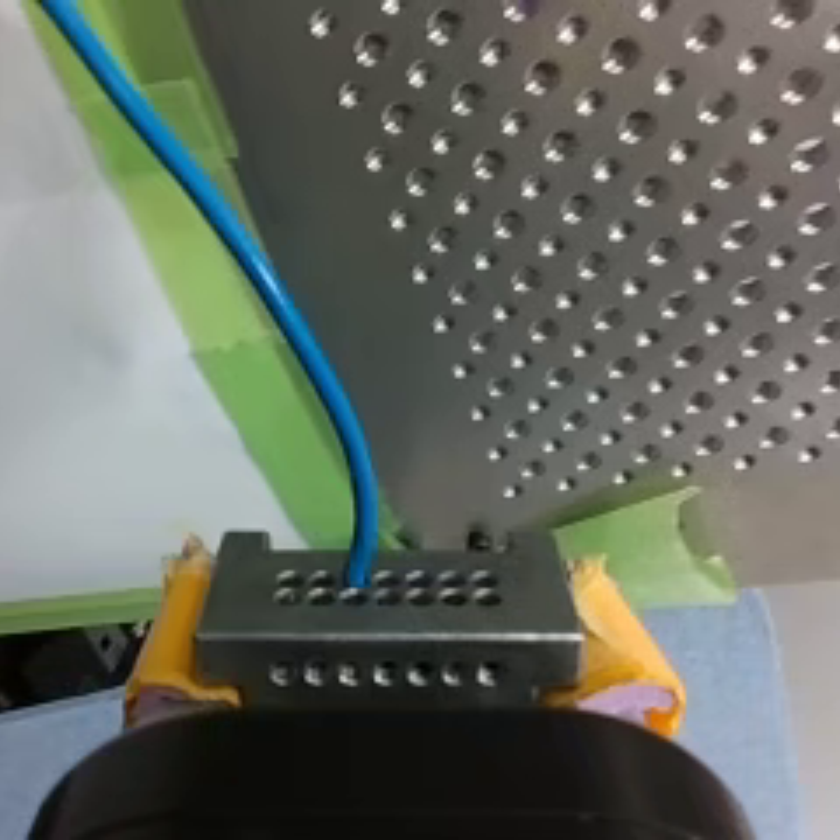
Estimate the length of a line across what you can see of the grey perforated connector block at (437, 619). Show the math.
Actual size ≈ 3.8 cm
Opposite edges: (204, 619), (575, 619)
Size in the image = 575 - 204 = 371 px
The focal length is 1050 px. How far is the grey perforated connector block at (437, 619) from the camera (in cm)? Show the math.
Distance = focal length · actual size / size in the image = 1050 · 3.8 / 371 = 10.8 cm
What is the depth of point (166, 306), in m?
0.35
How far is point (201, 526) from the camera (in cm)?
44.2
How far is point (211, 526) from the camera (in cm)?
44.1
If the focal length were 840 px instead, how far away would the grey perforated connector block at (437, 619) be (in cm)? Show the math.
Distance = focal length · actual size / size in the image = 840 · 3.8 / 371 = 8.6 cm
